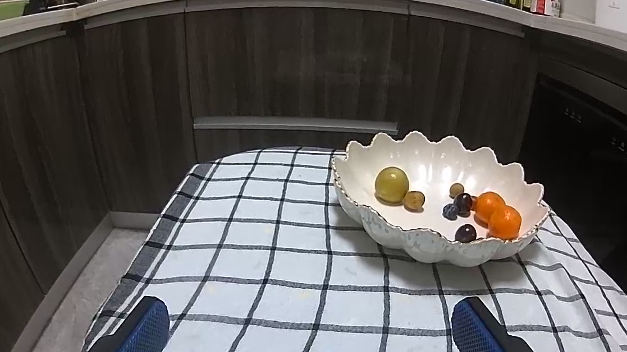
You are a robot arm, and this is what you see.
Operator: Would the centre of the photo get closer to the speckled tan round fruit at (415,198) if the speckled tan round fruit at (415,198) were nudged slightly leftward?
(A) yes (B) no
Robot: (A) yes
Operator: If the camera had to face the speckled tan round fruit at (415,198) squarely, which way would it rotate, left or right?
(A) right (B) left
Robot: (A) right
